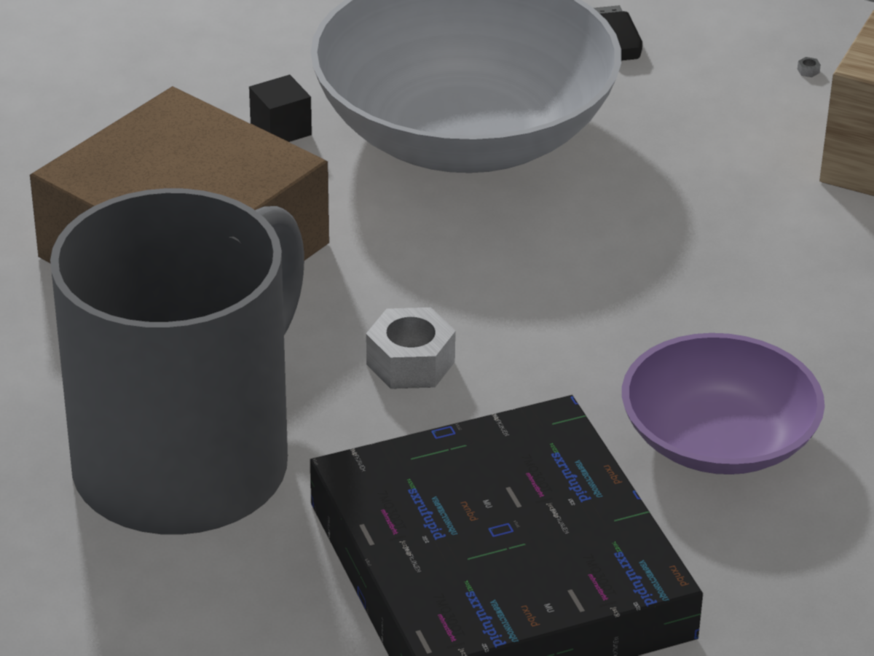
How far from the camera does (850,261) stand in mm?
1148

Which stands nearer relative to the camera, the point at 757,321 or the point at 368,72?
the point at 757,321

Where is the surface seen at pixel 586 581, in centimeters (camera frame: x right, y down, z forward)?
(5.5, 9.2, 95.4)

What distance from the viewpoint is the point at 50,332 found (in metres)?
1.10

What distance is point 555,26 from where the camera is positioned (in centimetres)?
124.1

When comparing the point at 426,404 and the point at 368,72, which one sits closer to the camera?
the point at 426,404

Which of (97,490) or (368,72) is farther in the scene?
(368,72)

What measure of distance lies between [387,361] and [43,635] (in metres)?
0.19

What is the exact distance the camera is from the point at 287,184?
1110 millimetres

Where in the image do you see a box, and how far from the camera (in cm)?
(504, 541), 97.0 cm

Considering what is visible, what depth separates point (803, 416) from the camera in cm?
104.7

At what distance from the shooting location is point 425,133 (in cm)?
114.4

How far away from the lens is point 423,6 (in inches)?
49.27

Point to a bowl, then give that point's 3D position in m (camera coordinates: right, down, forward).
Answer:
(466, 76), at (0.014, -0.120, 1.251)

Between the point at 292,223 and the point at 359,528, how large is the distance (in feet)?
0.44

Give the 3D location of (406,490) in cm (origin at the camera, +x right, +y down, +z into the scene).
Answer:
(-1.2, 6.2, 99.1)

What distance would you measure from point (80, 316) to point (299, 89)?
0.28 m

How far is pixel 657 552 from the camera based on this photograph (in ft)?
3.17

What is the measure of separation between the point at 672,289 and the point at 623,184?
0.08m
